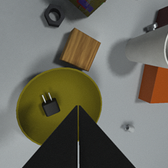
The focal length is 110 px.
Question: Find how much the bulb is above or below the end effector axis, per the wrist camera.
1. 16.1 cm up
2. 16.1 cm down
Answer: 2.

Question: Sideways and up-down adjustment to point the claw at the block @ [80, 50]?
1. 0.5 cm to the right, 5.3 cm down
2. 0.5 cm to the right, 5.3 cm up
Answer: 2.

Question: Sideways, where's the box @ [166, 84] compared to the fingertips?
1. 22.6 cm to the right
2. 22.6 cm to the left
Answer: 1.

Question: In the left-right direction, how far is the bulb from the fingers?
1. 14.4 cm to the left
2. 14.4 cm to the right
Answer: 2.

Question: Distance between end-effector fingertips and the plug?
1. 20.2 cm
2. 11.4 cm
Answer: 2.

